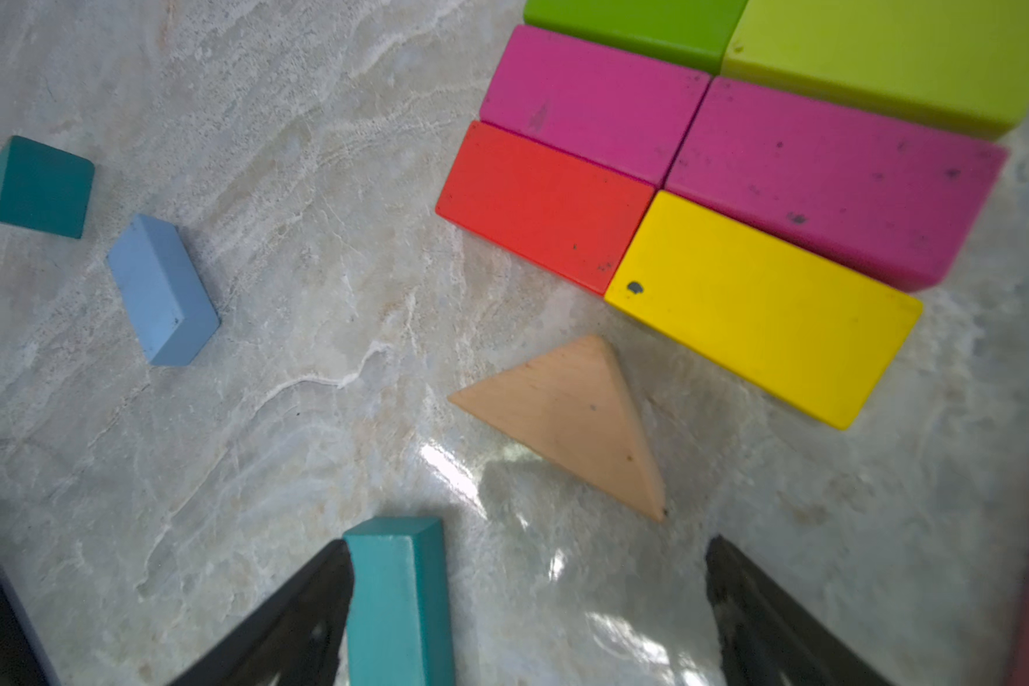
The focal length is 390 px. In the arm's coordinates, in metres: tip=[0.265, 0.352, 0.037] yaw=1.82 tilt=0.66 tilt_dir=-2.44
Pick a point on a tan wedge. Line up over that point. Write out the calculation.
Tan wedge: pixel (568, 421)
Spot straight below the gripper: (563, 526)
Error right in the image ≈ 0.009 m
Error up in the image ≈ 0.032 m
Image right, in the arm's axes = (cos(yaw), sin(yaw)) = (cos(1.82), sin(1.82)) = (-0.247, 0.969)
Image up, in the arm's axes = (-sin(yaw), cos(yaw)) = (-0.969, -0.247)
Move = error right · image right + error up · image up = 0.009 · (-0.247, 0.969) + 0.032 · (-0.969, -0.247) = (-0.033, 0.001) m
Target = tip + move = (0.265, 0.352) + (-0.033, 0.001) = (0.232, 0.353) m
Length of the move = √((-0.033)² + 0.001²) = 0.033 m
Lined up to begin with (within 0.02 m)? 0.033 ≥ 0.02, so no
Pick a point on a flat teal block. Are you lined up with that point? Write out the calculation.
Flat teal block: pixel (394, 593)
Spot straight below the gripper: (563, 526)
Error right in the image ≈ -0.049 m
Error up in the image ≈ -0.019 m
Image right, in the arm's axes = (cos(yaw), sin(yaw)) = (cos(1.82), sin(1.82)) = (-0.247, 0.969)
Image up, in the arm's axes = (-sin(yaw), cos(yaw)) = (-0.969, -0.247)
Move = error right · image right + error up · image up = -0.049 · (-0.247, 0.969) + (-0.019) · (-0.969, -0.247) = (0.031, -0.043) m
Target = tip + move = (0.265, 0.352) + (0.031, -0.043) = (0.296, 0.309) m
Length of the move = √(0.031² + (-0.043)²) = 0.053 m
Lined up (within 0.02 m)? 0.053 ≥ 0.02, so no
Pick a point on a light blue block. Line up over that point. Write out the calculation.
Light blue block: pixel (163, 290)
Spot straight below the gripper: (563, 526)
Error right in the image ≈ -0.168 m
Error up in the image ≈ 0.075 m
Image right, in the arm's axes = (cos(yaw), sin(yaw)) = (cos(1.82), sin(1.82)) = (-0.247, 0.969)
Image up, in the arm's axes = (-sin(yaw), cos(yaw)) = (-0.969, -0.247)
Move = error right · image right + error up · image up = -0.168 · (-0.247, 0.969) + 0.075 · (-0.969, -0.247) = (-0.031, -0.181) m
Target = tip + move = (0.265, 0.352) + (-0.031, -0.181) = (0.234, 0.171) m
Length of the move = √((-0.031)² + (-0.181)²) = 0.184 m
Lined up to begin with (within 0.02 m)? 0.184 ≥ 0.02, so no
